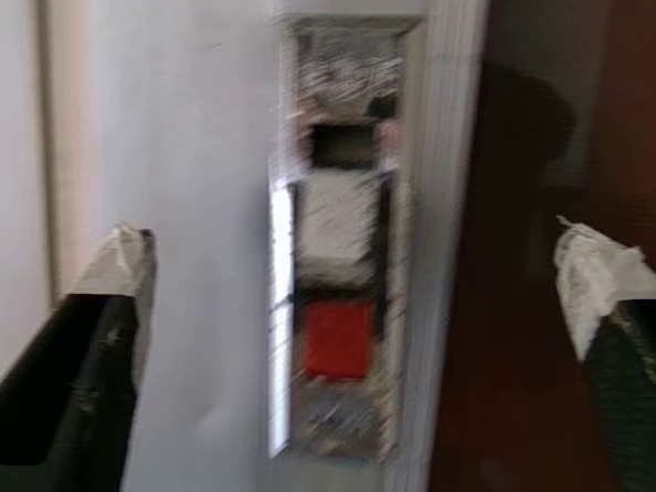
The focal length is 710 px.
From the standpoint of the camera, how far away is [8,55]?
34.8cm

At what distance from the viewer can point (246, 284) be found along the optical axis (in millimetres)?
334

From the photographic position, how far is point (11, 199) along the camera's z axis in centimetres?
36.5

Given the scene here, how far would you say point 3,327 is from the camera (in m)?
0.381

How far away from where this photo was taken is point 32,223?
0.368m

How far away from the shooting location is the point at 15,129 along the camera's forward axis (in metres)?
0.357

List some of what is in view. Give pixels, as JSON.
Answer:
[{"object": "small red latch", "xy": [337, 339]}]

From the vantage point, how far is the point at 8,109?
0.354m
